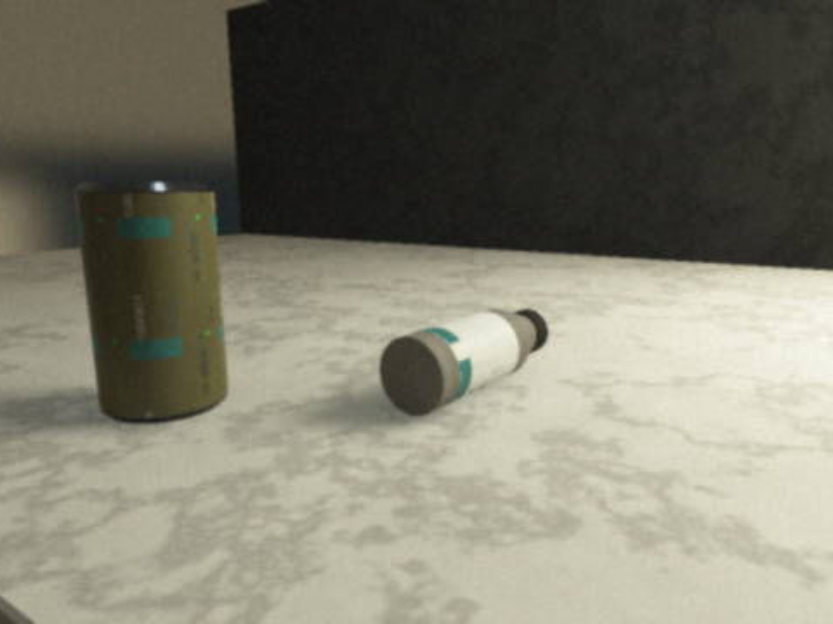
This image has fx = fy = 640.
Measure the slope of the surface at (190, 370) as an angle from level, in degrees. Approx. 90 degrees.
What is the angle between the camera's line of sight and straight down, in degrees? Approx. 78 degrees.
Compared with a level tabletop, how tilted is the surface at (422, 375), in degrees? Approx. 90 degrees.
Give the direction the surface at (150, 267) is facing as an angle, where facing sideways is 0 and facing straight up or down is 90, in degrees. Approx. 0 degrees.
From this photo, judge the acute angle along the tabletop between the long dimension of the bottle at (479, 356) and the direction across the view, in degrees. Approx. 52 degrees.
